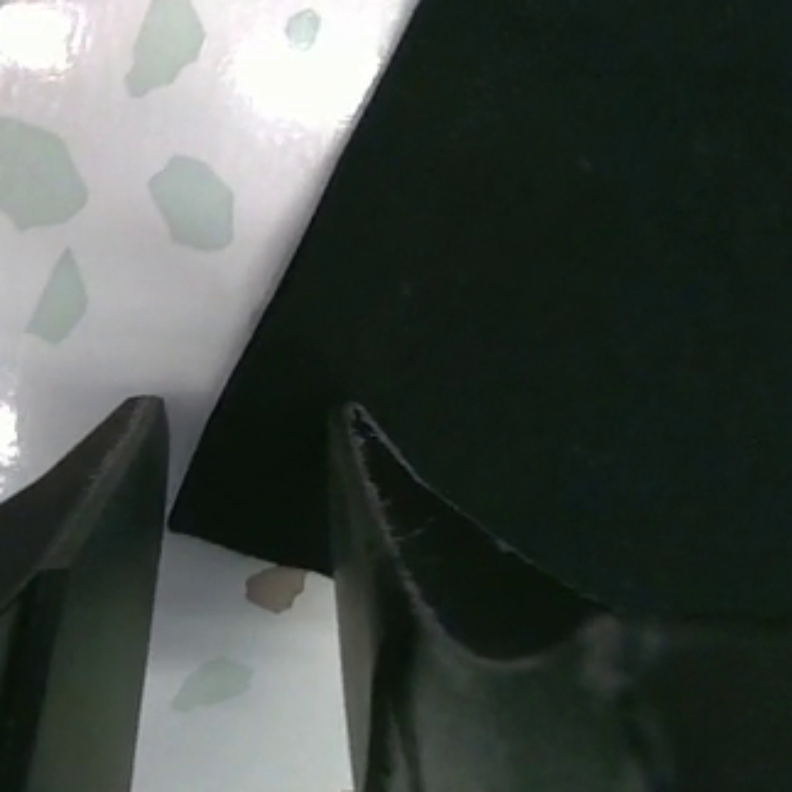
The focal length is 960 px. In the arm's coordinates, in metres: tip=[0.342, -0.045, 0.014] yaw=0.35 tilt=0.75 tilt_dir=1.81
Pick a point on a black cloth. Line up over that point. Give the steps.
Black cloth: at (682, 256)
Going straight down, the gripper lands at: (242, 412)
Error right in the image ≈ 0.074 m
Error up in the image ≈ 0.025 m
Image right, in the arm's axes = (cos(yaw), sin(yaw)) = (cos(0.35), sin(0.35)) = (0.939, 0.343)
Image up, in the arm's axes = (-sin(yaw), cos(yaw)) = (-0.343, 0.939)
Move = error right × image right + error up × image up = 0.074 × (0.939, 0.343) + 0.025 × (-0.343, 0.939) = (0.061, 0.049) m
New position = tip + move = (0.342, -0.045) + (0.061, 0.049) = (0.403, 0.004) m
Length of the move = √(0.061² + 0.049²) = 0.078 m
Lined up before moving (within 0.02 m)? 0.078 ≥ 0.02, so no
